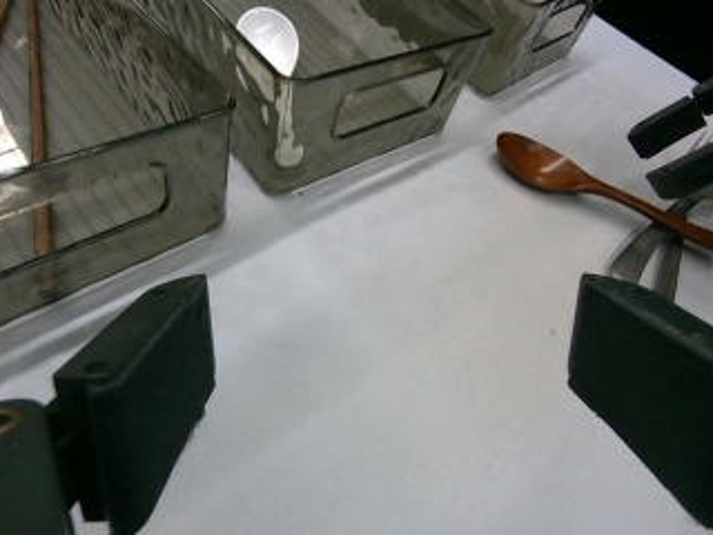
### how far apart the wooden spoon near (575,181) and point (168,310)
Report lengths in centimetres. Round it. Write numbers in words.
Thirty-one centimetres.

### how far away is point (442,286) from the camera in this shot
Report lengths in centimetres. Round it. Write numbers in words.
Twenty-seven centimetres.

### distance camera the wooden spoon near (575,181)
Report lengths in centimetres. Round it. Write numbers in words.
Thirty-three centimetres.

### What depth does the camera see point (168,310) at? Report lengths in centimetres. Round it. Write numbers in words.
Eight centimetres.

### Out of point (600,121) and point (435,197), which is closer in?
Point (435,197).

### which is deeper point (237,402) or point (94,453)
Point (237,402).

### What's the depth of point (304,406) in this frame? Report lengths in centimetres. Round it. Write numbers in words.
Twenty-one centimetres.

